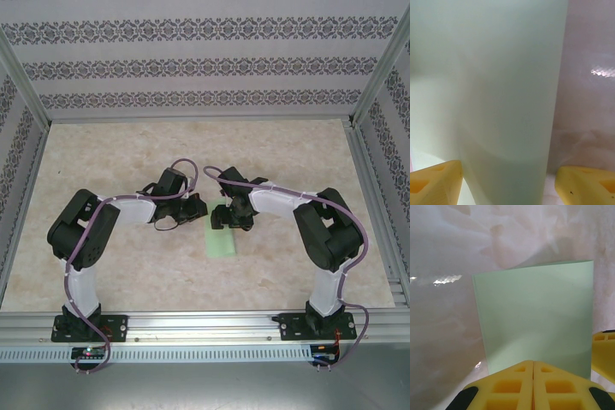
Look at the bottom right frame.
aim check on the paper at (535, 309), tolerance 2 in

yep

